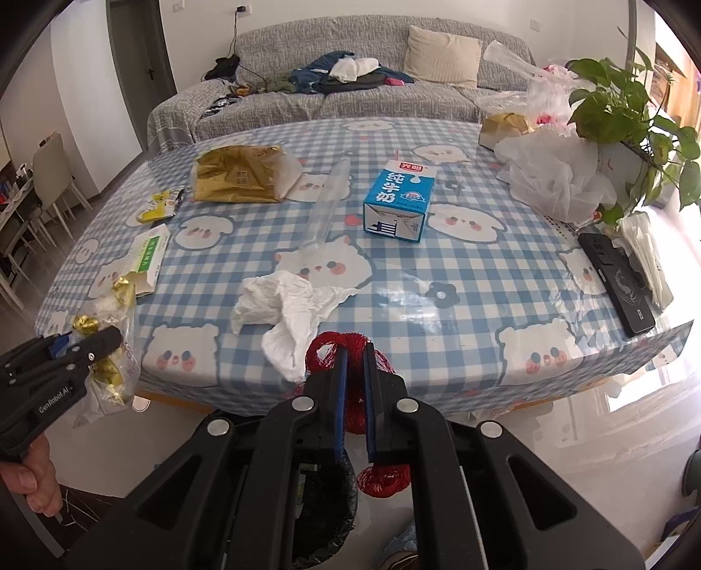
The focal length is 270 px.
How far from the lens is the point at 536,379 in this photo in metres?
0.205

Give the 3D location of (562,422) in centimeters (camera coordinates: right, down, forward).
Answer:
(60.4, 40.1, 54.6)

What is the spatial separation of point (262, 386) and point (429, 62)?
164.4cm

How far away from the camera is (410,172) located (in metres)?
0.302

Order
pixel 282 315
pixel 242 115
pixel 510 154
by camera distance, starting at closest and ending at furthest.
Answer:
pixel 282 315 < pixel 510 154 < pixel 242 115

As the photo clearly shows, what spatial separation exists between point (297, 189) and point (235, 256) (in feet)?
0.461

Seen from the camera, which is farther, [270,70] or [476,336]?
[270,70]

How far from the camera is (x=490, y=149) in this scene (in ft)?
1.477

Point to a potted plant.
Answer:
(631, 105)

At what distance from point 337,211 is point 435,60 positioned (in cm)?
143.7

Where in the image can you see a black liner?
(324, 504)

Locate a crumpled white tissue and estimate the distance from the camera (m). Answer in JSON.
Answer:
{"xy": [281, 307], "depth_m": 0.224}

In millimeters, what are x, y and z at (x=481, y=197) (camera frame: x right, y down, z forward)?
(174, -123, 338)

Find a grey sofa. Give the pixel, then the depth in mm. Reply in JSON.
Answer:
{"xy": [351, 101], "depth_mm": 910}

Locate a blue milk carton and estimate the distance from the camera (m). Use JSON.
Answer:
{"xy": [399, 197], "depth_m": 0.266}

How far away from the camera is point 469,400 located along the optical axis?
0.232m

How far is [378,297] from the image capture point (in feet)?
0.801

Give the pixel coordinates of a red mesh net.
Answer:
(386, 478)

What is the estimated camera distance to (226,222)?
326 millimetres

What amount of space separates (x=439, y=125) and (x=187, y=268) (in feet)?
1.920

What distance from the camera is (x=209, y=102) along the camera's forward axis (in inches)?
39.74

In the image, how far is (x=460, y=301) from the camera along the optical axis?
0.777 feet

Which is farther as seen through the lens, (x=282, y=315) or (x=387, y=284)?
(x=387, y=284)
